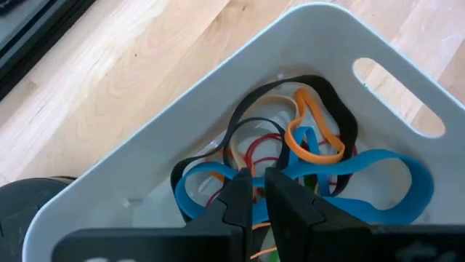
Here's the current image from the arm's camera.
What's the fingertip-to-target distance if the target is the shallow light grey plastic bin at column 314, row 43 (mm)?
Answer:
88
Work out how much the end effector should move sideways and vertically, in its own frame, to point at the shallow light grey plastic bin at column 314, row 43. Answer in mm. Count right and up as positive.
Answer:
[37, 58]
